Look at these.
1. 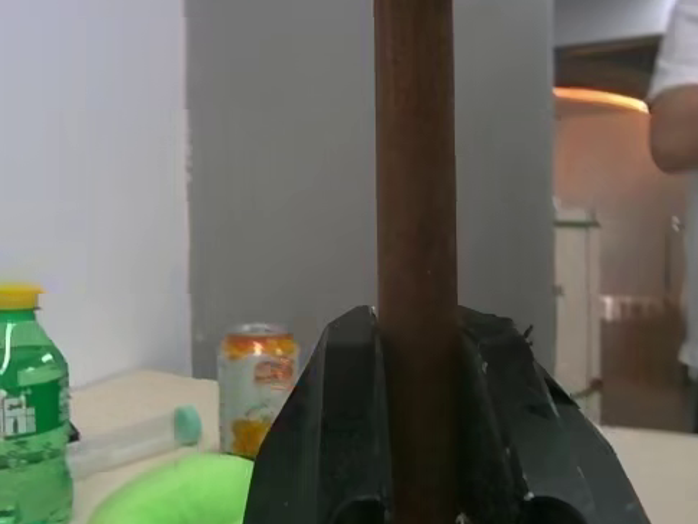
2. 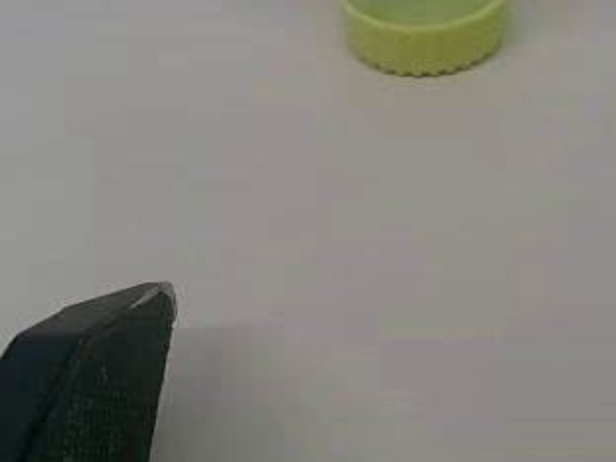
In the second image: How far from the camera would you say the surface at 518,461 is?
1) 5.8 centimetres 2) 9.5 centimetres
2
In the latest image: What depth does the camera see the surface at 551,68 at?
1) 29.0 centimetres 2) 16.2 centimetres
2
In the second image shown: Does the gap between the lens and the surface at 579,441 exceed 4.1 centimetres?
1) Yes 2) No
1
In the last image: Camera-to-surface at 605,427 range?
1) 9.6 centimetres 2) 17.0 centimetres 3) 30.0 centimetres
1
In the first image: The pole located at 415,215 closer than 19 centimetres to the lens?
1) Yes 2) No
1
